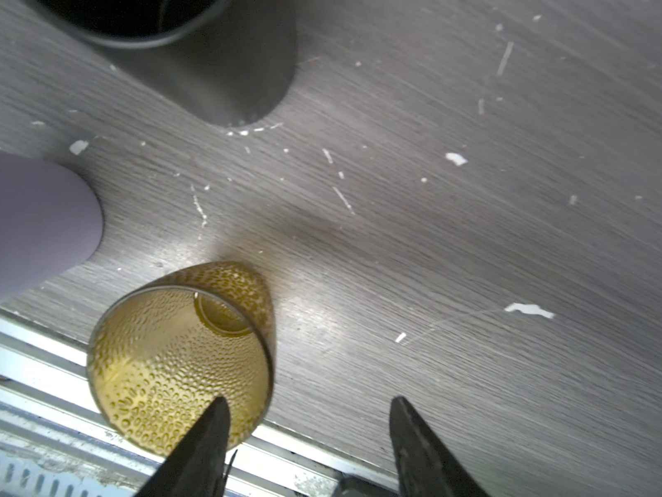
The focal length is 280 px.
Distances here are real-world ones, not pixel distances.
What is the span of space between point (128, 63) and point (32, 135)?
0.139 meters

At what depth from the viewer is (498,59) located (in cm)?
16.6

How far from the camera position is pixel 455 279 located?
7.48 inches

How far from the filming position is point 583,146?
17.9cm

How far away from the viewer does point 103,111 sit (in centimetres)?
15.3

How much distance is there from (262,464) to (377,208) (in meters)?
0.196

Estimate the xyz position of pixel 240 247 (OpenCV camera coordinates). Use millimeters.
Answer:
(-59, -1, 175)

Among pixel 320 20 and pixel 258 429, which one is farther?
pixel 258 429

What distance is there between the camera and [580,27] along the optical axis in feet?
0.545

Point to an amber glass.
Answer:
[173, 357]

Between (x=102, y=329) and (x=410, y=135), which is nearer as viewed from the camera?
(x=102, y=329)

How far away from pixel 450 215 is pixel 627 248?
0.119 m

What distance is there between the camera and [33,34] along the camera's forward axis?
0.466 ft

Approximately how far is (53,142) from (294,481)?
269mm

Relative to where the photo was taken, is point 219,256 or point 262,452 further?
point 262,452

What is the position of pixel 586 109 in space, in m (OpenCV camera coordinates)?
(0.150, -0.077, 0.175)

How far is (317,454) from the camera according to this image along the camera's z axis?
0.685 ft

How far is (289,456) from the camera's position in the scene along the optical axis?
8.20 inches
